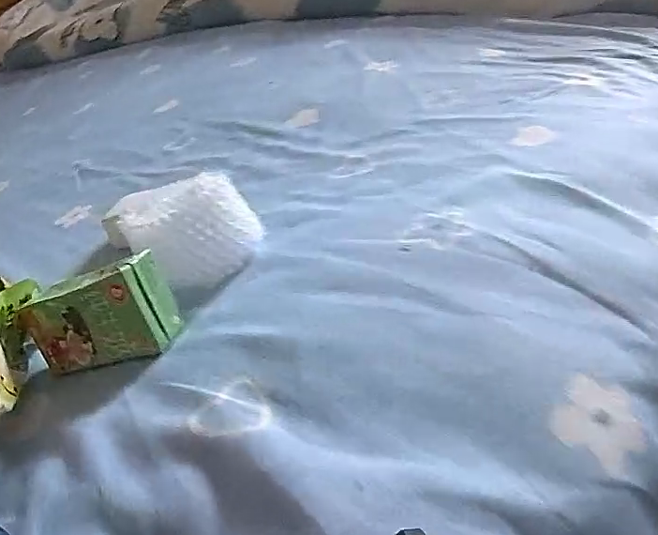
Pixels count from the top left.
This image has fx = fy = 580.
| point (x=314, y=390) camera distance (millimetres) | 235 |
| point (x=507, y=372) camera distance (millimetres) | 227 |
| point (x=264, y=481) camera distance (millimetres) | 201 |
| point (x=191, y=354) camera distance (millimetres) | 281 |
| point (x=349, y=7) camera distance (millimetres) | 917 |
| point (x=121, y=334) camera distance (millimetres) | 288 |
